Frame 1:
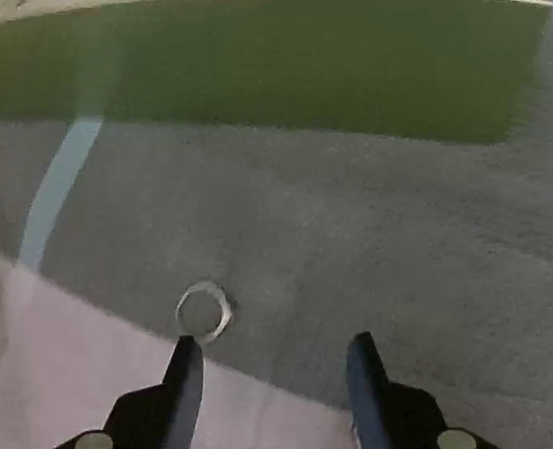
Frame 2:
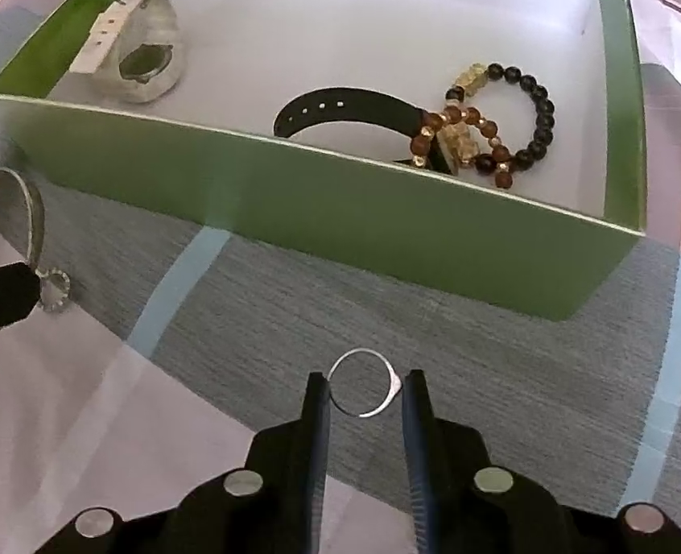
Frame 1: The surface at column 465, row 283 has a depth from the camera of 14.4 centimeters.
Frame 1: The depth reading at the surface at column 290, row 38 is 11.7 centimeters.
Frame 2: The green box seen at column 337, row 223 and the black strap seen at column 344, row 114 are 4.1 centimeters apart.
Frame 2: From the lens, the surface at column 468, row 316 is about 19.3 centimeters away.
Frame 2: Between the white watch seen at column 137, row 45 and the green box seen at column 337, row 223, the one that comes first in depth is the green box.
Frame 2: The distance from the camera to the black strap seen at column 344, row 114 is 17.8 centimeters.
